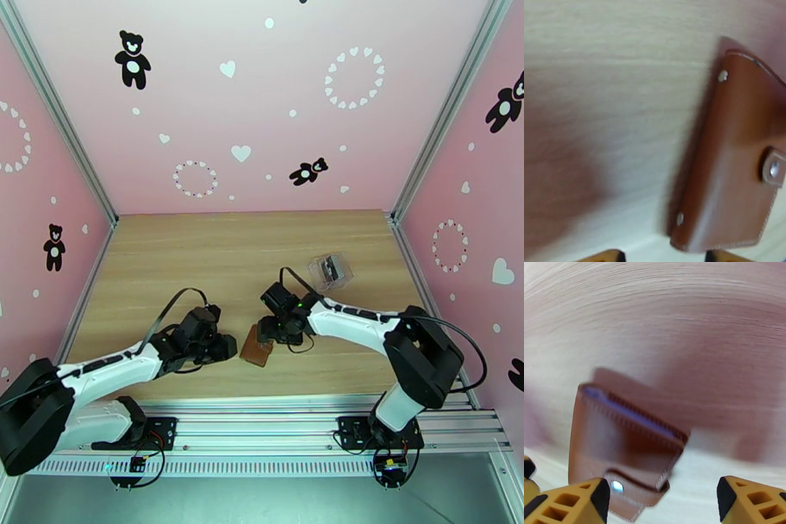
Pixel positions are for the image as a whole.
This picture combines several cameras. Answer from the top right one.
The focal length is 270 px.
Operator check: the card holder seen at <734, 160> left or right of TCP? right
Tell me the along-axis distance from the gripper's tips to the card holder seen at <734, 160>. about 0.051 m
